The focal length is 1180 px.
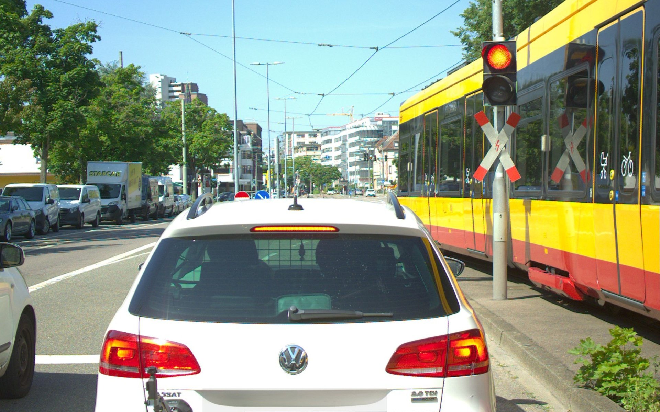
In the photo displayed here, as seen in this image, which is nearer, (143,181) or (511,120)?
(511,120)

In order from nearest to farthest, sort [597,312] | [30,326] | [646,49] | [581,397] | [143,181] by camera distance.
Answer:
[581,397] < [30,326] < [646,49] < [597,312] < [143,181]

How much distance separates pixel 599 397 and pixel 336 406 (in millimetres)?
3695

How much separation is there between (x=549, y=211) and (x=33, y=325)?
6585 millimetres

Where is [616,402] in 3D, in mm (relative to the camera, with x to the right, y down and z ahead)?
(1903, 1317, 7773)

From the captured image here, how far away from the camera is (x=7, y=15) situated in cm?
3281

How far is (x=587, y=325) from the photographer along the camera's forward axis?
11287 millimetres

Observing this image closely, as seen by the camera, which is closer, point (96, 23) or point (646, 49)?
point (646, 49)

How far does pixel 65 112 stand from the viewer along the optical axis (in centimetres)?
5424

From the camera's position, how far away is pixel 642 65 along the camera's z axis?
10.2m

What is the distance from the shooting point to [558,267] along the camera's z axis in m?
12.8

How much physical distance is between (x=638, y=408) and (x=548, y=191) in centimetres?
649

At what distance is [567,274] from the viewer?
40.7 feet

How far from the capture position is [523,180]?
541 inches

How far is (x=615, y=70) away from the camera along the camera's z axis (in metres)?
10.4

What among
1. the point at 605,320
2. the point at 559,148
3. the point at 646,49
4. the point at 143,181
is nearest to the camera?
the point at 646,49

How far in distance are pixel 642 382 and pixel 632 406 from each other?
0.69 metres

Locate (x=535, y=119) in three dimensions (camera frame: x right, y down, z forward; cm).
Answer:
(235, -92, 1333)

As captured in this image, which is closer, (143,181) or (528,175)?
(528,175)

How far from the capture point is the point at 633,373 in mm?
7661

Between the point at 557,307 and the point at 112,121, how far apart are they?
178 ft

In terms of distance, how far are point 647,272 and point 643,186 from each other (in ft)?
2.26

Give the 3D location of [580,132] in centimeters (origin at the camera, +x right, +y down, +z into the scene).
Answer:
(290, -79, 1352)
